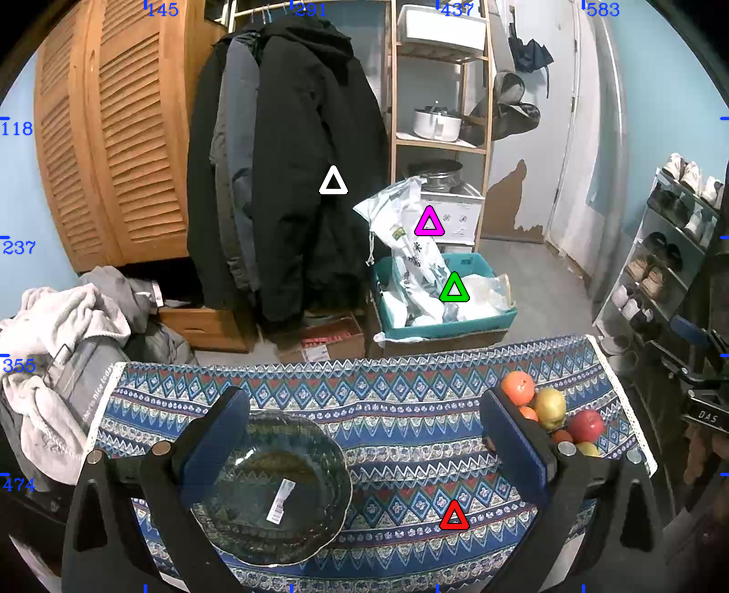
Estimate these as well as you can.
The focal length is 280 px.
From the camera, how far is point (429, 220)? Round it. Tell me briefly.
Somewhere near 79cm.
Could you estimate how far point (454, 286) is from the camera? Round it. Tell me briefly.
Somewhere near 67cm.
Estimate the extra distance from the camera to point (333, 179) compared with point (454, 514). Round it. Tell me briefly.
26cm behind.
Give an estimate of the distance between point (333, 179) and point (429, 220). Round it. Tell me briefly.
Straight line: 34cm.
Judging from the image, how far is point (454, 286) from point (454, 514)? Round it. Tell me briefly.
Looks like 51cm.
